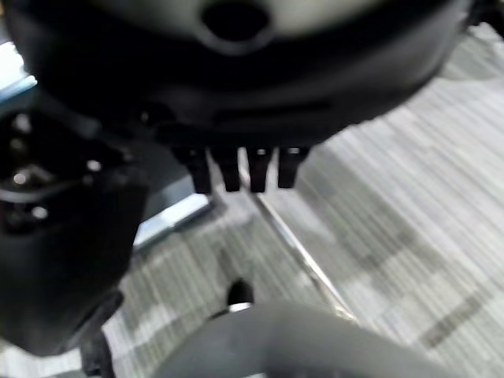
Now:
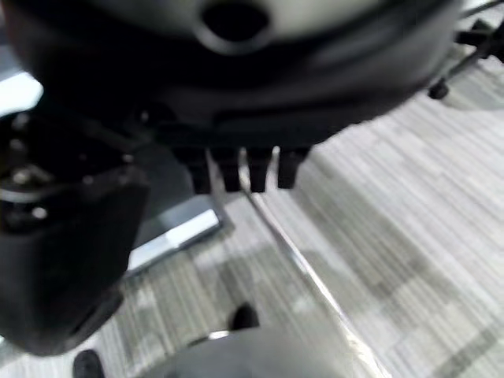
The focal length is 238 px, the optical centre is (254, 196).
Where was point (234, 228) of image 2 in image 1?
[226, 208]
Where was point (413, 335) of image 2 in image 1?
[400, 304]
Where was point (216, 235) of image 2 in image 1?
[209, 215]
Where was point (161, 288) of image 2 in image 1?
[158, 268]
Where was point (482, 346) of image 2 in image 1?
[466, 313]
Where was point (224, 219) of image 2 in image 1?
[216, 199]
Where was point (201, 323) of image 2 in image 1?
[197, 299]
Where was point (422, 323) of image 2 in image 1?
[409, 292]
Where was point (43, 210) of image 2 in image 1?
on the gripper
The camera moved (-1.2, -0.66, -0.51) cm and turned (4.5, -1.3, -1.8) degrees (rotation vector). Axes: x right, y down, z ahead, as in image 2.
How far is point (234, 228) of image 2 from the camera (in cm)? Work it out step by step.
Match in image 1: (226, 208)
Lens distortion: small
Corrected for the turn = (226, 208) rotated by (-4.5, 1.3, 1.8) degrees = (231, 226)
Parallax in x = 231 - 234 = -3 px, too small to triangulate
Estimated depth ~ 65.4 cm
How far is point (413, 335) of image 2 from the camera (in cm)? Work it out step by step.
Match in image 1: (400, 304)
Lens distortion: small
Corrected for the turn = (400, 304) rotated by (-4.5, 1.3, 1.8) degrees = (410, 334)
Parallax in x = 410 - 413 = -3 px, too small to triangulate
Estimated depth ~ 51.1 cm
